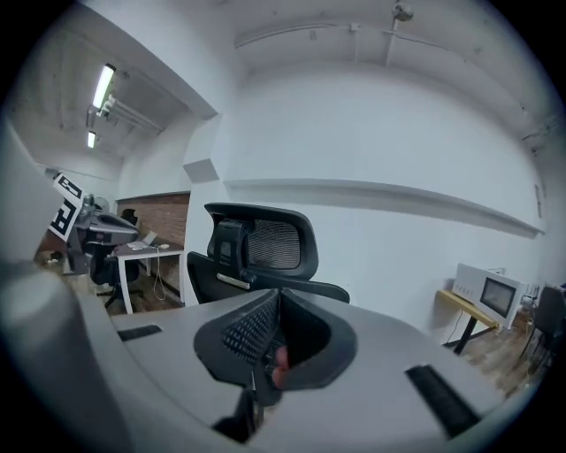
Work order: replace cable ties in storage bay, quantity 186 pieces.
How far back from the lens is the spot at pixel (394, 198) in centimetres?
86.4
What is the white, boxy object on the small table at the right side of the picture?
It looks like a microwave oven.
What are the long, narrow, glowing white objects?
Ceiling lights
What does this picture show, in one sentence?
It is a fisheye view of a white-walled office with a black mesh-backed chair behind a pale desk, a robot gripper in the foreground, and more furniture to the sides.
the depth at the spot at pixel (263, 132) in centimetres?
105.2
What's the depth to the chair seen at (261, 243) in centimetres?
31.3
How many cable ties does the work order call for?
186 pieces
